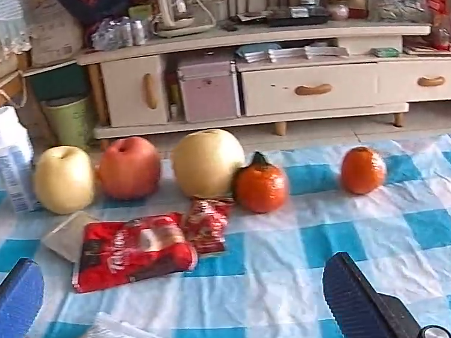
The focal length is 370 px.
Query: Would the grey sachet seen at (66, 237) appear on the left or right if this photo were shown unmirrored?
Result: Left
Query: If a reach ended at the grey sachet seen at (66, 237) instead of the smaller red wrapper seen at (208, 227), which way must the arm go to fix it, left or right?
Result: Right
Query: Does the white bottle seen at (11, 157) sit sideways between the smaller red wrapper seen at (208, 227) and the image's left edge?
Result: Yes
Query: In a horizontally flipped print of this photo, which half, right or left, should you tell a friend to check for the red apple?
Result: Right
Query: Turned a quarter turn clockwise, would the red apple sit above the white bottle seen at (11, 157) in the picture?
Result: No
